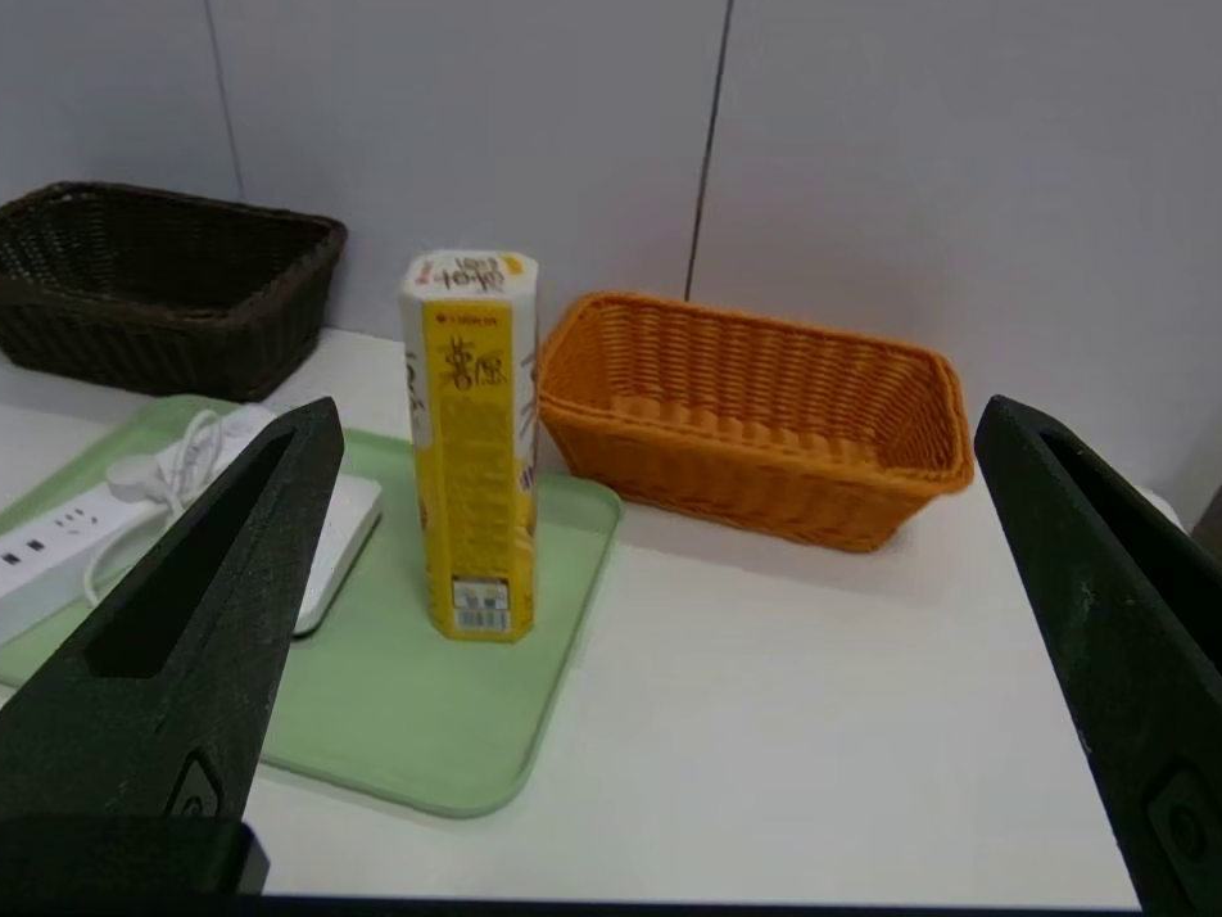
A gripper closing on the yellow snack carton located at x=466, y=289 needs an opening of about 5.7 cm.
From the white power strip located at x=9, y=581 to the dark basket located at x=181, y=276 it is 39.6 cm.
